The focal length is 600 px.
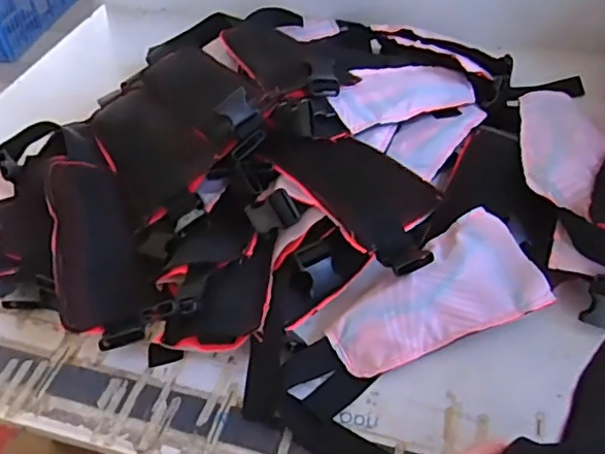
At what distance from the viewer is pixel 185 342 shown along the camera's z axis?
644 mm

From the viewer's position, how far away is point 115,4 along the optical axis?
1.22 metres

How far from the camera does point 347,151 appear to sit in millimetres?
739

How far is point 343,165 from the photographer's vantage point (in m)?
0.72

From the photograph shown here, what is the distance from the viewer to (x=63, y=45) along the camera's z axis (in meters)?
1.15

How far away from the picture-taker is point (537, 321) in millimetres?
653

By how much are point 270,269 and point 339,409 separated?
16.4 cm

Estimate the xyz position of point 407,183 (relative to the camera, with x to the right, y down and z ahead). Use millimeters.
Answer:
(127, -53, 718)

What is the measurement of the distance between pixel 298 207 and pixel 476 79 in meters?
0.37

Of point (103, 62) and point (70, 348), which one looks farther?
point (103, 62)

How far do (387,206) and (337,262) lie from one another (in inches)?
3.48

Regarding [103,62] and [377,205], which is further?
[103,62]

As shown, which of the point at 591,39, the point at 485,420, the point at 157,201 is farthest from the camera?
the point at 591,39

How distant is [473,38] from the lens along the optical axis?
1079 mm

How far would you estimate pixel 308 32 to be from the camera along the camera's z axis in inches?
42.64

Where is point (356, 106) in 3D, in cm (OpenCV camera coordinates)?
(7.2, -16.0, 79.7)

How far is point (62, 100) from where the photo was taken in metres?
1.03

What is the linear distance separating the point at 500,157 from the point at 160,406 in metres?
0.52

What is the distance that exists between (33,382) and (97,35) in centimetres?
76.0

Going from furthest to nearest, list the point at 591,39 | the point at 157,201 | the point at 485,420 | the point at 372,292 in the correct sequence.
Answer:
the point at 591,39
the point at 157,201
the point at 372,292
the point at 485,420

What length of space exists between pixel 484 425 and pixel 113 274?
1.465ft

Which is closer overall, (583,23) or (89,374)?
(89,374)

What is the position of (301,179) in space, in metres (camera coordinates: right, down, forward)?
(-0.001, -0.058, 0.730)
